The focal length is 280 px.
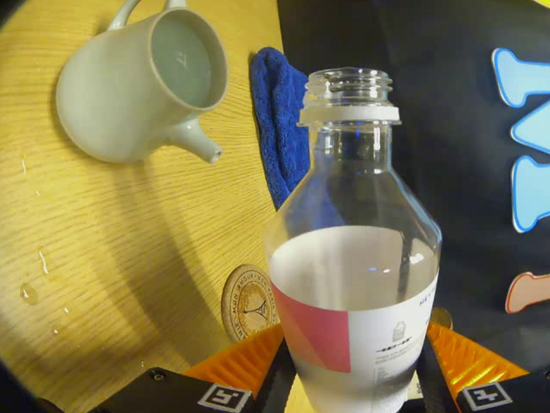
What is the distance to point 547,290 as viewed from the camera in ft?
1.139

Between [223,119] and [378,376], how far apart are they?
10.49 inches

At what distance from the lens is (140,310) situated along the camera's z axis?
143mm

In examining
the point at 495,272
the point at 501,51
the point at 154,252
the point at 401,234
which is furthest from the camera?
the point at 495,272

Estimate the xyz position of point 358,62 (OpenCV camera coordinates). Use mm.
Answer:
(106, -239, 336)

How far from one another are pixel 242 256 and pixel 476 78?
1.344 ft

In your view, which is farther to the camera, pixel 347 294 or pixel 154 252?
pixel 154 252

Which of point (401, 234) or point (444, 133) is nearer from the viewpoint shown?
point (401, 234)

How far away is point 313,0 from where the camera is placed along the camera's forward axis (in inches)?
12.75

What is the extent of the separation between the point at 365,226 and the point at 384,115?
3.4 centimetres

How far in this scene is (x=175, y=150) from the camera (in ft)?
0.654

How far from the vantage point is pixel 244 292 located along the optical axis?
0.781ft

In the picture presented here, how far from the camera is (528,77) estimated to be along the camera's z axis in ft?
0.774

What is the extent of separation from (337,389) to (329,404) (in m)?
0.024

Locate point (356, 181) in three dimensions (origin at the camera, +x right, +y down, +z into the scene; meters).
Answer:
(0.022, -0.008, 0.072)

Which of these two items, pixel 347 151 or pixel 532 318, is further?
pixel 532 318

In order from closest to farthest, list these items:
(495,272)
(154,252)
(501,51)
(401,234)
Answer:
1. (401,234)
2. (154,252)
3. (501,51)
4. (495,272)

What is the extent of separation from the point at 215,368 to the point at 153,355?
7.9cm

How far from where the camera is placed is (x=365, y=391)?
0.080m

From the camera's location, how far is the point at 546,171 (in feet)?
0.918

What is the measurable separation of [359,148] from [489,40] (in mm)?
420

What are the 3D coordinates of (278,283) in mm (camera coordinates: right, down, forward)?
(0, 26, 80)

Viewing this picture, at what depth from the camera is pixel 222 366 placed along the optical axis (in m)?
0.092
